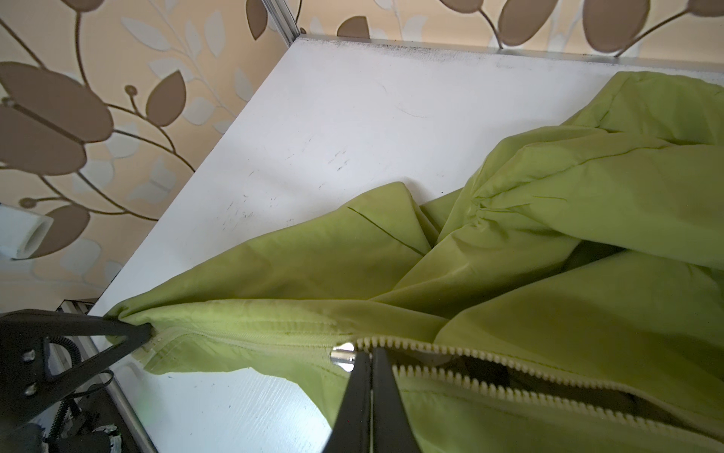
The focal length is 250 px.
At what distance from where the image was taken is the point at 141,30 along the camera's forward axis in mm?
444

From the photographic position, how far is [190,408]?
0.329 meters

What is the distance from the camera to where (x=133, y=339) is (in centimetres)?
22.9

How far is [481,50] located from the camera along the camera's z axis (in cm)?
44.3

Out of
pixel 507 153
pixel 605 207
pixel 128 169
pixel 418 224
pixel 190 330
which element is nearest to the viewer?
pixel 605 207

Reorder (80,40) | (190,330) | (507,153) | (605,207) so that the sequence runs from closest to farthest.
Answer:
(605,207)
(190,330)
(507,153)
(80,40)

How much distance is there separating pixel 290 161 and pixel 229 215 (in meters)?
0.139

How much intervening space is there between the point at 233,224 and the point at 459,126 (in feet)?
1.285

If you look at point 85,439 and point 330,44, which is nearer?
point 85,439

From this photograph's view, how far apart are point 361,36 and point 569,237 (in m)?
0.562

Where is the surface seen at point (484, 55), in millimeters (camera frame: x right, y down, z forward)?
(188, -258, 422)

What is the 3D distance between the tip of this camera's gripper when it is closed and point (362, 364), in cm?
1.4

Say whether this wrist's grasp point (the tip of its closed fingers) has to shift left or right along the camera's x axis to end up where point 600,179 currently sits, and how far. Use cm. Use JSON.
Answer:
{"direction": "right", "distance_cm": 16.8}

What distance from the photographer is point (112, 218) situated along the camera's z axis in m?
0.497

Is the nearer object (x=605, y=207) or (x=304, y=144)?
(x=605, y=207)

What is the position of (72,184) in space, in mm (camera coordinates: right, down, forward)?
(-518, -58, 437)

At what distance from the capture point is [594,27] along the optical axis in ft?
1.163

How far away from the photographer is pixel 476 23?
1.402 feet

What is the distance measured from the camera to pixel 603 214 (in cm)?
18.6

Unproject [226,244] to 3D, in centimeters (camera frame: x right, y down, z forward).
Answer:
(-23.7, 3.6, 41.4)

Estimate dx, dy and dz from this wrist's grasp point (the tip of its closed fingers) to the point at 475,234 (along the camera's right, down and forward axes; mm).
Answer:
(100, -38, 145)

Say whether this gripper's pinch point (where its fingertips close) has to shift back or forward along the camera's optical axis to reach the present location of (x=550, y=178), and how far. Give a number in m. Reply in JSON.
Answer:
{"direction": "forward", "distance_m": 0.109}

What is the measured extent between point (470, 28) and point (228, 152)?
1.658ft

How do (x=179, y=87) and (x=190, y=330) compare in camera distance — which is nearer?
(x=190, y=330)

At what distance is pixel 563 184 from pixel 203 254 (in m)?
0.488

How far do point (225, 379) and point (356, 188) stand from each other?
30.0cm

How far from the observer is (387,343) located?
116 millimetres
